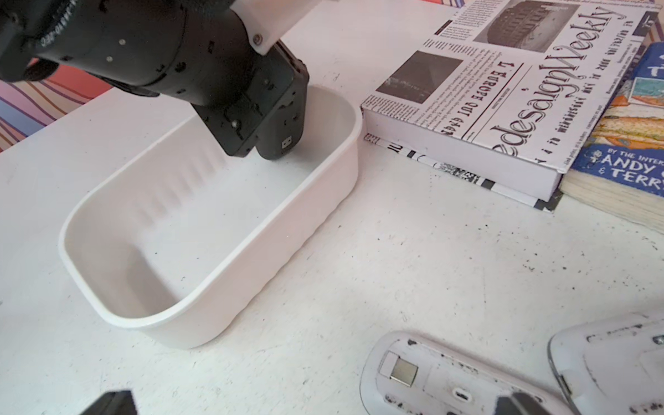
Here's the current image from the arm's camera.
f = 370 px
distance camera pixel 445,165
(Unit: cm) Reply in plain English.
The range from the camera to pixel 445,165 is 34.7 centimeters.
Estimate the depth separation of pixel 58,342 relative to pixel 653,380. (Unit: cm) Reply in plain English.
Relative to the camera, pixel 58,342 is deeper than pixel 653,380 by 10.0 centimeters.
For this image, determine the depth of pixel 314,372. (Unit: cm) Reply in plain English.
Pixel 314,372 has a depth from the camera of 25.1 centimeters.
What's the as-the-crow-flies distance from pixel 653,380 to pixel 445,165, in cm? Reply in plain English.
A straight line from pixel 653,380 to pixel 445,165 would be 20.1 centimeters long.
Find the distance between pixel 542,19 and the camera. (Unit: cm) Reply in plain English.
The distance from the camera to pixel 542,19 is 39.6 centimeters.
